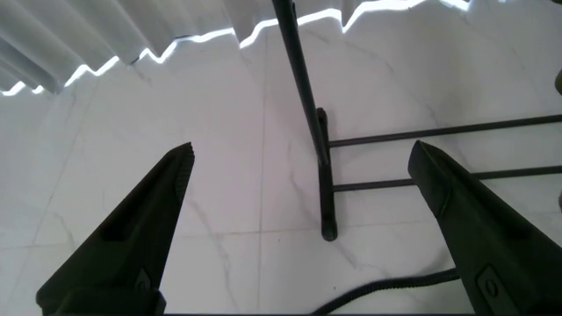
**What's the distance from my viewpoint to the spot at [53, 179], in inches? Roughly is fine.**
approximately 40 in

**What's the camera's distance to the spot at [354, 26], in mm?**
approximately 1038 mm

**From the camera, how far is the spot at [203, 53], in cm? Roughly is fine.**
approximately 115 cm

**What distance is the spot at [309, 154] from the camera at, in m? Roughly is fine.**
approximately 0.83 m

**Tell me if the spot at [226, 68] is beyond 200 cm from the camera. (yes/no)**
no

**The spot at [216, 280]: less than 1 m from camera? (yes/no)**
yes

